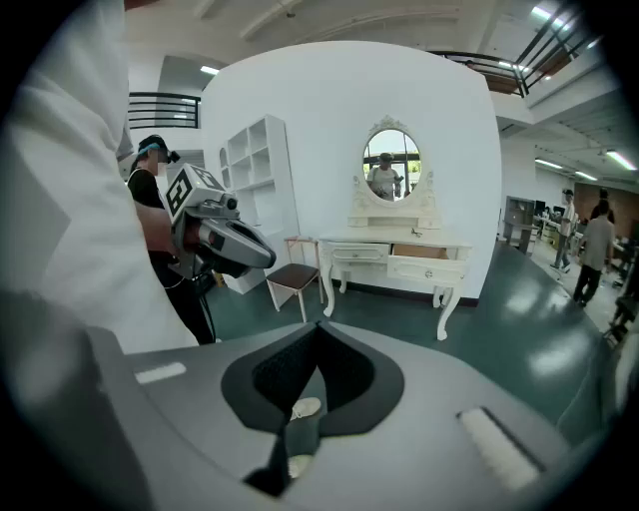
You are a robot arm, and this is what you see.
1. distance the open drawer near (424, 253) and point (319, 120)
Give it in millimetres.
I'd say 1422 millimetres.
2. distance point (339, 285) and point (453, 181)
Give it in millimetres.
I'd say 1502 millimetres.
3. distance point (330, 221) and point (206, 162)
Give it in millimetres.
I'd say 2871 millimetres.
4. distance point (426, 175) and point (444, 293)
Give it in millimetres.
I'd say 1023 millimetres.
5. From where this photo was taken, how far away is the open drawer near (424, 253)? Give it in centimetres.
I'd say 85.2 centimetres.
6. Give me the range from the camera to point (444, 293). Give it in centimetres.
110.3 centimetres or so.
